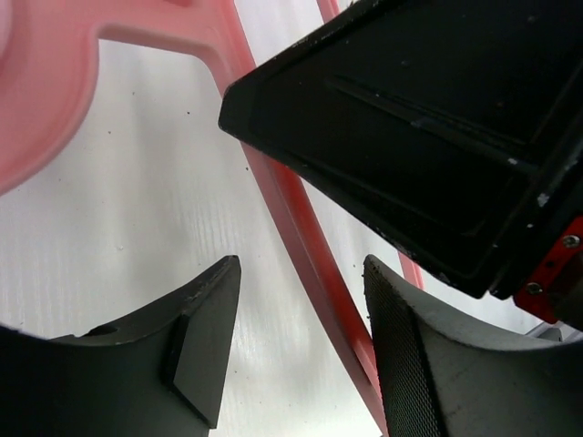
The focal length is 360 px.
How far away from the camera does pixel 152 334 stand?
7.0 cm

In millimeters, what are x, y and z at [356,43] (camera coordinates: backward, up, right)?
(-77, 38, 13)

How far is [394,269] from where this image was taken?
30.3 cm

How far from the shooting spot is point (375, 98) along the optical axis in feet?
0.25

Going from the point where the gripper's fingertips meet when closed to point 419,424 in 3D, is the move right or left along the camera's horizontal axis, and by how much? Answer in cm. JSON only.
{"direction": "right", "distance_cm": 2.7}

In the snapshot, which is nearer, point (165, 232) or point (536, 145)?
point (536, 145)

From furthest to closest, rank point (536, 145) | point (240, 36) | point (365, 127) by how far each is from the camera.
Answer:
point (240, 36)
point (365, 127)
point (536, 145)

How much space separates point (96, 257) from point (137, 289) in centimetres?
2.5

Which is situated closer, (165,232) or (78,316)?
(78,316)

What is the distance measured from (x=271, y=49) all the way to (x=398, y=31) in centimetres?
19.4

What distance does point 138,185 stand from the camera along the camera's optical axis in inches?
7.15

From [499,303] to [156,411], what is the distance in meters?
0.44

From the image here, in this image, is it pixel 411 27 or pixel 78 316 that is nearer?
pixel 411 27

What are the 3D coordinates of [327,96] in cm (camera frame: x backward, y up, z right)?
(-8.3, 2.8, 0.7)

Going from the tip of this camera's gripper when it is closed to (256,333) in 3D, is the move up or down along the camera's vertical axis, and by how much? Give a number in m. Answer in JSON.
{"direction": "down", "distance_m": 0.050}

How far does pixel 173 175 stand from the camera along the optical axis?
0.636 feet

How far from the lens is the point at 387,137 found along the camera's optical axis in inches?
2.98

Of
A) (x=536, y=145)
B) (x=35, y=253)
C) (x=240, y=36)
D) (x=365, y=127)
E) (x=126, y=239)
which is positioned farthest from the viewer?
(x=126, y=239)

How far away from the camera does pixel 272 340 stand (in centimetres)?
22.1

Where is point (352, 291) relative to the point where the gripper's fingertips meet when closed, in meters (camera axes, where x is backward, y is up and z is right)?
(-0.120, -0.036, 0.041)

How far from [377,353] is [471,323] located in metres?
0.05

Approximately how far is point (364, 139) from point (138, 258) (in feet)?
0.47

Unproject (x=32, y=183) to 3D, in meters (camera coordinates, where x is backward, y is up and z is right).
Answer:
(-0.154, 0.016, -0.116)

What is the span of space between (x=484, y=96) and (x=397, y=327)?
60mm

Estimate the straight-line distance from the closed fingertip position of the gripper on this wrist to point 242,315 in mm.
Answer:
79

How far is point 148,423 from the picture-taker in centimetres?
7.0

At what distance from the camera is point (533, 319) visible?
1.521 ft
